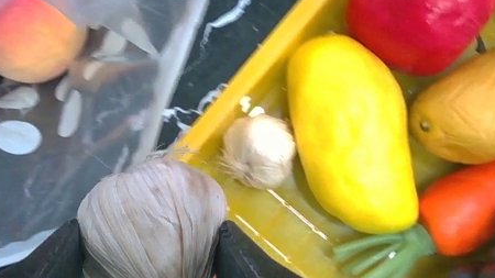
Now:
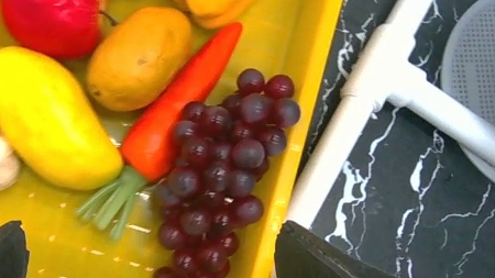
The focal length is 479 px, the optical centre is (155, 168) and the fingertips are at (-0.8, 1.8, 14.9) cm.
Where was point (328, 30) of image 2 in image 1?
out of view
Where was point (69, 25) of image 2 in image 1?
[440, 39]
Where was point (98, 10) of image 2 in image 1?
[480, 30]
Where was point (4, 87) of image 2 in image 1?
[324, 84]
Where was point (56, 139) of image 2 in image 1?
[359, 165]
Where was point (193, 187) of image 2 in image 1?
out of view
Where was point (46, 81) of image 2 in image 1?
[375, 95]
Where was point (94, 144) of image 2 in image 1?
[399, 188]
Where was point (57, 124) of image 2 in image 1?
[367, 149]
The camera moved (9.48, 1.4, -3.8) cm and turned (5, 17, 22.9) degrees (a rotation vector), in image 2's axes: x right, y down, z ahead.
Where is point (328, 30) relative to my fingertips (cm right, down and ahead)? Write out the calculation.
Same point in image 1: out of view, so can't triangulate
Depth: about 33.9 cm
Right of the camera = (x - centre x) * depth / focal length = (328 - 155) * 33.9 / 479 = 12.2 cm
Down from the camera = (y - centre y) * depth / focal length = (30 - 168) * 33.9 / 479 = -9.8 cm
Offset = (right, down, depth) - fingertips = (12.2, -9.8, 33.9) - (-0.8, 1.8, 14.9) = (13.0, -11.6, 19.0) cm
Would closing now pinch that exact spot? no
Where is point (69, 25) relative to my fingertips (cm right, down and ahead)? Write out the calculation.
Same point in image 1: (440, 39)
Lens distortion: small
Without the rotation = (440, 39) rotated by (-5, -17, -22.9) degrees = (218, 31)
Disparity in x = 218 - 69 = 149 px
Pixels from centre = 218 - 155 = 63 px
Depth = (focal length * move right - pixels from centre * move ahead) / disparity = (479 * 9.48 - 63 * (-3.8)) / 149 = (4540.92 - (-239.4)) / 149 = 4780.32 / 149 = 32.1 cm
Right of the camera = (x - centre x) * depth / focal length = (69 - 155) * 32.1 / 479 = -5.8 cm
Down from the camera = (y - centre y) * depth / focal length = (25 - 168) * 32.1 / 479 = -9.6 cm
Offset = (right, down, depth) - fingertips = (-5.8, -9.6, 32.1) - (-0.8, 1.8, 14.9) = (-5.0, -11.4, 17.2) cm
Would closing now pinch that exact spot? no
